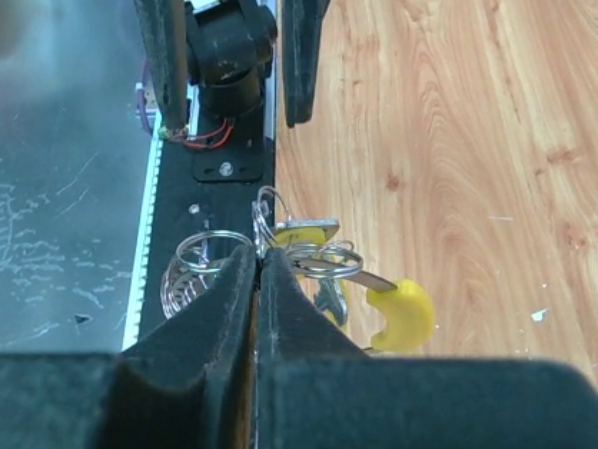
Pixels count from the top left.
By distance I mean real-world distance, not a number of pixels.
point <218, 329> to point <495, 112> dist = 55.1 cm
point <218, 329> depth (from camera) = 9.1 cm
greater camera distance (point <572, 282>, point <495, 112>) = Point <495, 112>
point <352, 202> depth (from camera) = 54.1 cm
point <352, 202> to point <557, 273> straight line = 19.3 cm
